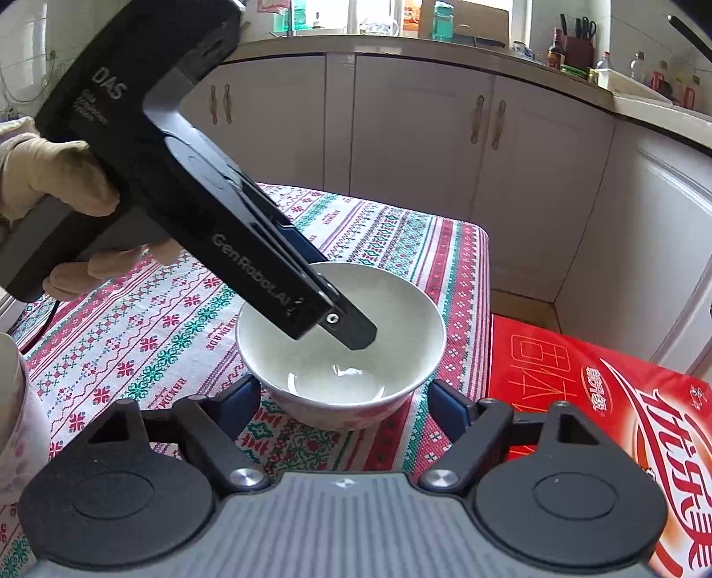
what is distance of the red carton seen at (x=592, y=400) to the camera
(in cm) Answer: approx. 20.2 cm
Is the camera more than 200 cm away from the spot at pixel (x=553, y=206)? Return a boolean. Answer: false
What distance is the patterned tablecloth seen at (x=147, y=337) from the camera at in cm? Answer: approx. 22.7 cm
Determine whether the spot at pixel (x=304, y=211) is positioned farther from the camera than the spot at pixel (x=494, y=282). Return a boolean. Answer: false
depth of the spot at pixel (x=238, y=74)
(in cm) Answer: approx. 83.1 cm
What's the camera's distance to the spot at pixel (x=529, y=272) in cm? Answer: approx. 96.9 cm
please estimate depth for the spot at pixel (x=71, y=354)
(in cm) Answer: approx. 20.3 cm
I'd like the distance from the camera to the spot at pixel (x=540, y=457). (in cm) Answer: approx. 5.6 cm
